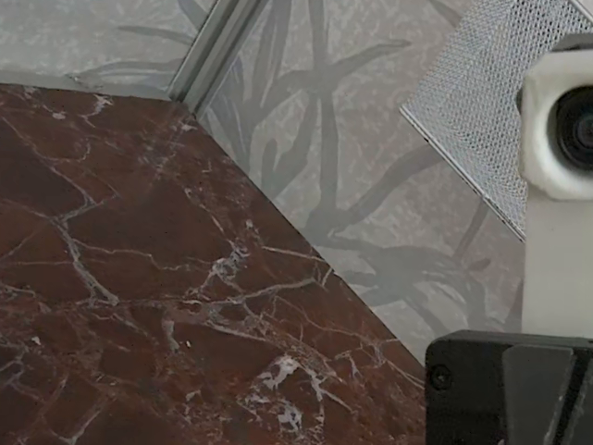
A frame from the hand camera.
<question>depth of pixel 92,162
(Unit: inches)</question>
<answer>25.8 in</answer>
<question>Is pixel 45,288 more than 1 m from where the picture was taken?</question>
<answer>no</answer>
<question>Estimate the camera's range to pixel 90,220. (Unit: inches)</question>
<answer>23.4 in</answer>
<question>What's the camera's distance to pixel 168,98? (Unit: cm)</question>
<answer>88.4 cm</answer>
